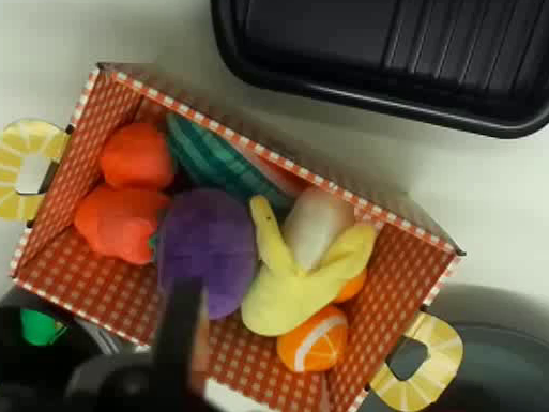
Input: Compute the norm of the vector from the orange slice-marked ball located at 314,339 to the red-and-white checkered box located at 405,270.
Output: around 8.2 centimetres
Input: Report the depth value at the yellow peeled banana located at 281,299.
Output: around 53.4 centimetres
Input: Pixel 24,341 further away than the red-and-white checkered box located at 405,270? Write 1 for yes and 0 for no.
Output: 1
